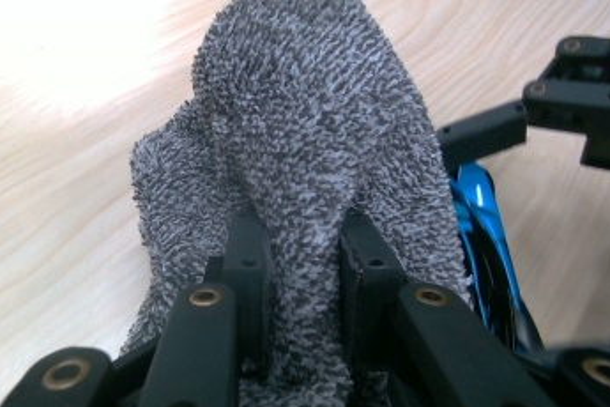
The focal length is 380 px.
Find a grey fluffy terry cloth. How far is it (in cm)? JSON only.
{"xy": [299, 138], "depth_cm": 7.6}
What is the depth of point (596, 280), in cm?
19.6
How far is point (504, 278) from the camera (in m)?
0.150
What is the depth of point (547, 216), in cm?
20.9
